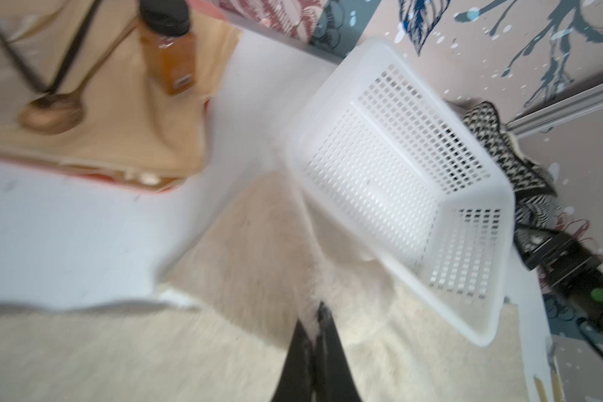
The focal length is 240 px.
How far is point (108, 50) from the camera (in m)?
0.279
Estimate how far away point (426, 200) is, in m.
0.464
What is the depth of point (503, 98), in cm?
63.0
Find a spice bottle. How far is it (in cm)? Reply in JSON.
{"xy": [168, 47], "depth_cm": 23.2}
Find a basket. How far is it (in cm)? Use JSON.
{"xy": [397, 165], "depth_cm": 44.8}
